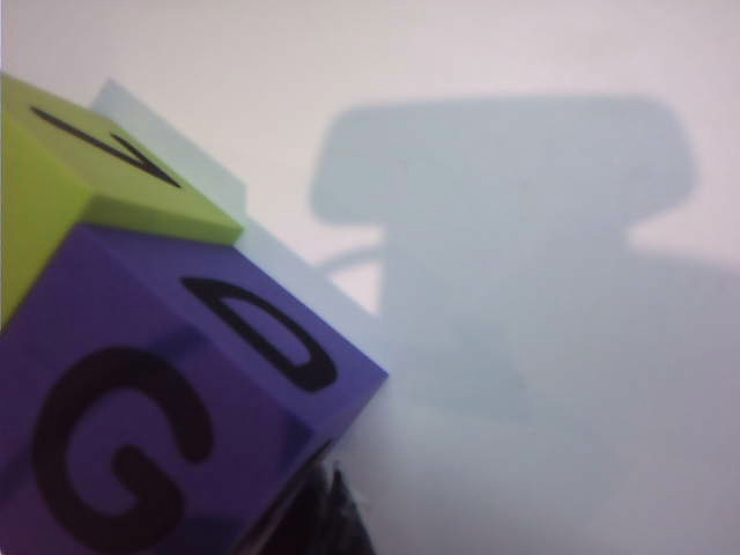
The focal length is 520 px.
measured fingertip distance to the purple block near 176,390 (m): 0.03
